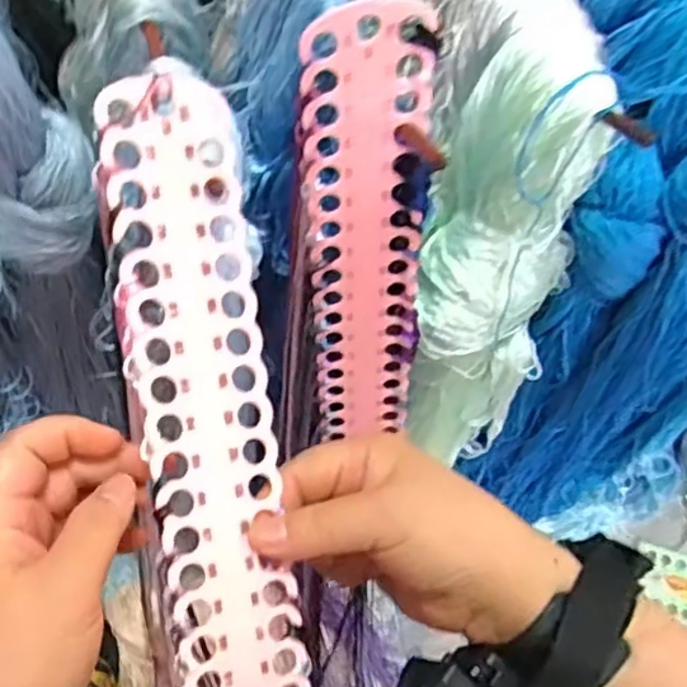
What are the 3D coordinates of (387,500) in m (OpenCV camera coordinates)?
(0.017, 0.065, 0.303)

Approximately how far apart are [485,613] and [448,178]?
29.6cm

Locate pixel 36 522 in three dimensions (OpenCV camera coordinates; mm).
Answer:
(-122, 71, 271)

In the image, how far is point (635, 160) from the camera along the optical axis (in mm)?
481

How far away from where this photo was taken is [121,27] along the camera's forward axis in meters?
0.419

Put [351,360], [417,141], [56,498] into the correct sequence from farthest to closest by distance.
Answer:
[351,360] → [417,141] → [56,498]

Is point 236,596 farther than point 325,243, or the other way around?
point 325,243

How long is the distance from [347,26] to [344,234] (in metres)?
0.105

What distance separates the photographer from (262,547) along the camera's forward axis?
0.306 m

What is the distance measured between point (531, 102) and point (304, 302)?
0.156 metres

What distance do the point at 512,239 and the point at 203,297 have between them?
0.234 metres

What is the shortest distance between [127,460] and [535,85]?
0.295 metres

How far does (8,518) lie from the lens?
10.15 inches

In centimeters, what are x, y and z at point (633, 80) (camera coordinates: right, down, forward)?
(15.8, -14.5, 50.0)

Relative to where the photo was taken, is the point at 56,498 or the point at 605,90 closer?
the point at 56,498

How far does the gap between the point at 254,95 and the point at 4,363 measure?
0.867ft

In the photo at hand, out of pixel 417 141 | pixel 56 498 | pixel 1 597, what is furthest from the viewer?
pixel 417 141

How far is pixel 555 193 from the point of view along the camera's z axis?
45.1 centimetres

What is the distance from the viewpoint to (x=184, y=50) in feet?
1.453

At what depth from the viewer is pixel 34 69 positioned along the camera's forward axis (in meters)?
0.479

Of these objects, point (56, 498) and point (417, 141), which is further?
point (417, 141)

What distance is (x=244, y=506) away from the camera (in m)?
0.308

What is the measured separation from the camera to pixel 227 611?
29.8 centimetres
